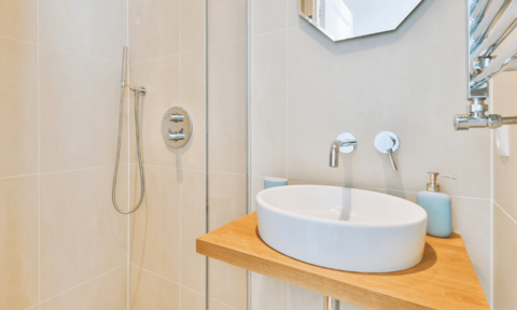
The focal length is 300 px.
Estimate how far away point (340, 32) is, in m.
0.969
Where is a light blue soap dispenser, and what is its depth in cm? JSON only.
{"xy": [436, 208], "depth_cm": 77.2}
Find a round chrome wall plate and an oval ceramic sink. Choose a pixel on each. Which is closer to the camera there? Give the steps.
Round chrome wall plate: at (177, 127), depth ≈ 130.6 cm
Oval ceramic sink: at (343, 228), depth ≈ 61.9 cm
Comparison: 61.9 < 130.6
Answer: oval ceramic sink
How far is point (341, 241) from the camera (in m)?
0.624
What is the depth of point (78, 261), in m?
1.297
